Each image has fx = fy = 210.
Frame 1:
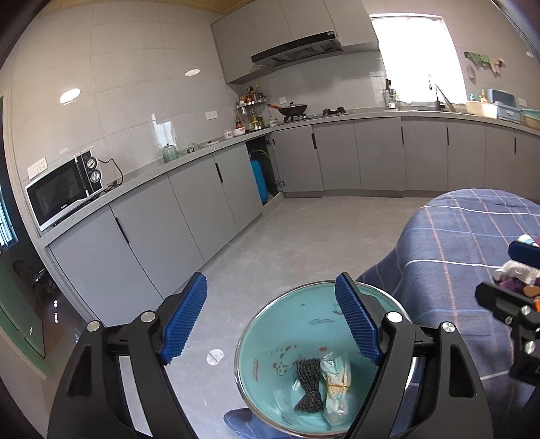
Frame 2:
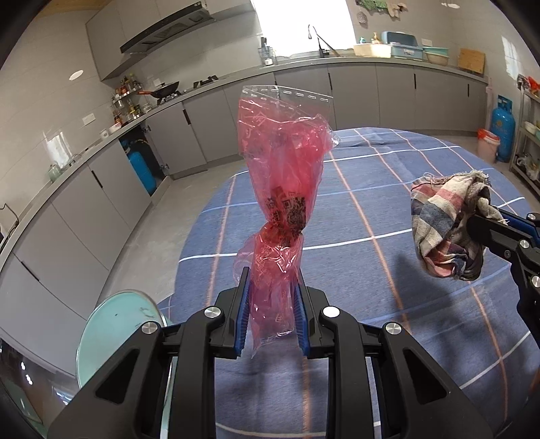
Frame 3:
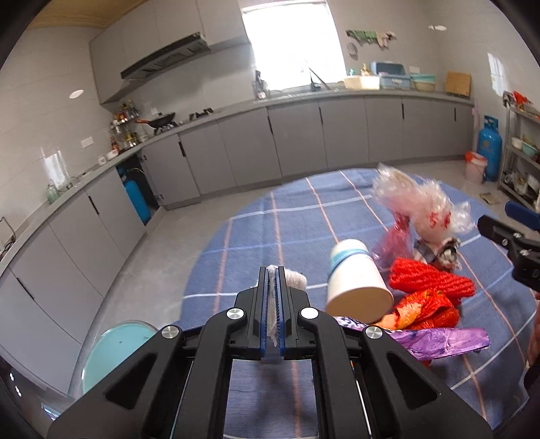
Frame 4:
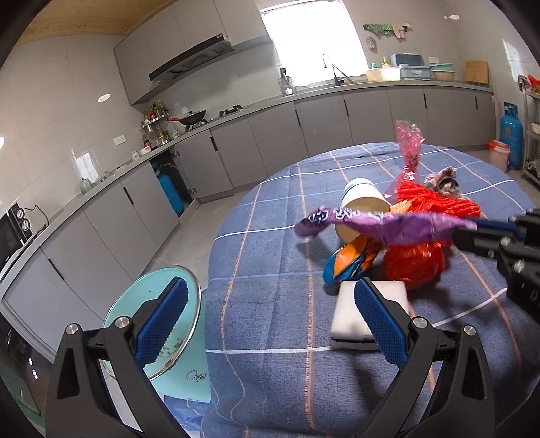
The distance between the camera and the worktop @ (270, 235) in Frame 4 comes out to 29.4 cm.
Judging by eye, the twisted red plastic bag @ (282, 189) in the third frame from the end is 9.0 cm from the camera.
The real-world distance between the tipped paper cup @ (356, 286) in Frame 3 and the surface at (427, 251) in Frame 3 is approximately 11.1 cm.
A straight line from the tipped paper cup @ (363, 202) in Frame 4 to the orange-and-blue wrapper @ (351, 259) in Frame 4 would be 6.4 cm long.
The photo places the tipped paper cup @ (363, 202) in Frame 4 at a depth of 20.0 cm.
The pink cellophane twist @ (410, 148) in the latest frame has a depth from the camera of 22.9 cm.
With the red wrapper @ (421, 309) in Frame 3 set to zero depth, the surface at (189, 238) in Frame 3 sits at 139.4 cm.
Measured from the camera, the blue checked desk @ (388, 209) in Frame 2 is 23.8 cm away.
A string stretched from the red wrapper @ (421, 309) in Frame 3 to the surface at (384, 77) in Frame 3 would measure 227.7 cm.
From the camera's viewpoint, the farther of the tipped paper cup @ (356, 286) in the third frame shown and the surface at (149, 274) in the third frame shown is the surface at (149, 274) in the third frame shown.
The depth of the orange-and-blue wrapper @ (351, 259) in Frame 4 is 17.2 cm.
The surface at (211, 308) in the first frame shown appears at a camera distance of 106.9 cm.
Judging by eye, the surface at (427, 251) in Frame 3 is 19.0 cm from the camera.
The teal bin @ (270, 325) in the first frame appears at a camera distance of 28.2 cm.
